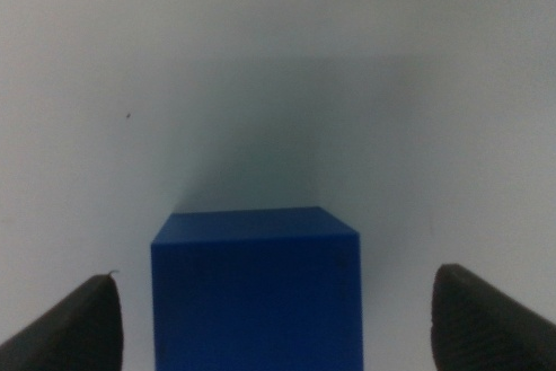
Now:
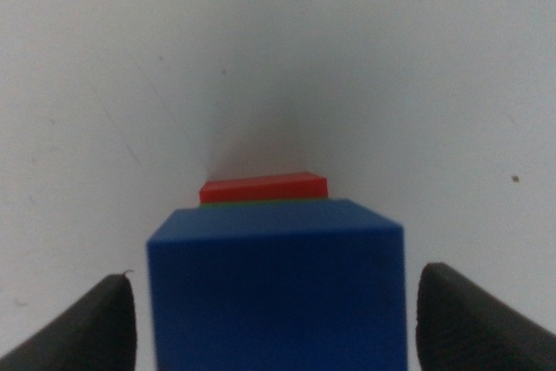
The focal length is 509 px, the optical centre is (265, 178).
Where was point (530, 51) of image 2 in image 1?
out of view
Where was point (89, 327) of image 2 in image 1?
on the gripper
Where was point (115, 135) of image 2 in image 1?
out of view
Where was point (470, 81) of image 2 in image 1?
out of view
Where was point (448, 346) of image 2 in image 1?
on the gripper
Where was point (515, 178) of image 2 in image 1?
out of view
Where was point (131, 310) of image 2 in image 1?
on the gripper
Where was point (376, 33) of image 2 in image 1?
out of view
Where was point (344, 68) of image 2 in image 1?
out of view
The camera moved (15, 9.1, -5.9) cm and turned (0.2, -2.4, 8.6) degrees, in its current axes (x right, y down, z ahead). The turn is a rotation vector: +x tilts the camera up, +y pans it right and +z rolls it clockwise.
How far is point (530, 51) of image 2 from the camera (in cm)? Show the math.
Same point in image 1: out of view, so can't triangulate
Estimated depth ≈ 23.9 cm
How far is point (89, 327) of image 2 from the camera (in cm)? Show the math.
Same point in image 1: it moves with the camera, so can't triangulate
Estimated depth ≈ 9.1 cm
